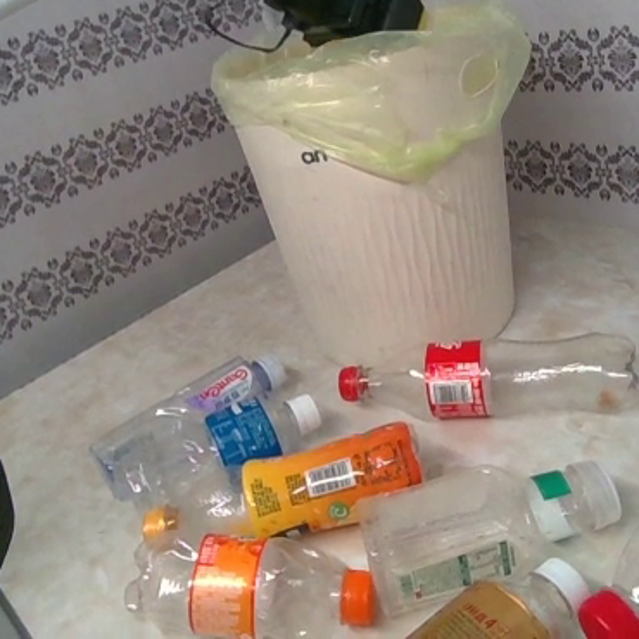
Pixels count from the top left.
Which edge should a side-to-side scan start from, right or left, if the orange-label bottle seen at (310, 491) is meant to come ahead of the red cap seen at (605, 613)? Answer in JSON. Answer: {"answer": "left"}
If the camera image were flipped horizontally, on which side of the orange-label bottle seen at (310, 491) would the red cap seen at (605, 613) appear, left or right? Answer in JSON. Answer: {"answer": "left"}
